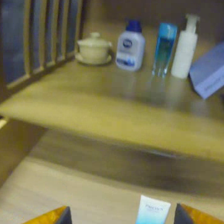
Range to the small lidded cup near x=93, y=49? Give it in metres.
0.443 m
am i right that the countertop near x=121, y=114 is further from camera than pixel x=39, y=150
no
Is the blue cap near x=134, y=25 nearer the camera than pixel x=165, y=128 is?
no
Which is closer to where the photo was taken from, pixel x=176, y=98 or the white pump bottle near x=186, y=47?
pixel x=176, y=98
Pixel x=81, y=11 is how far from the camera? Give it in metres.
0.463 m
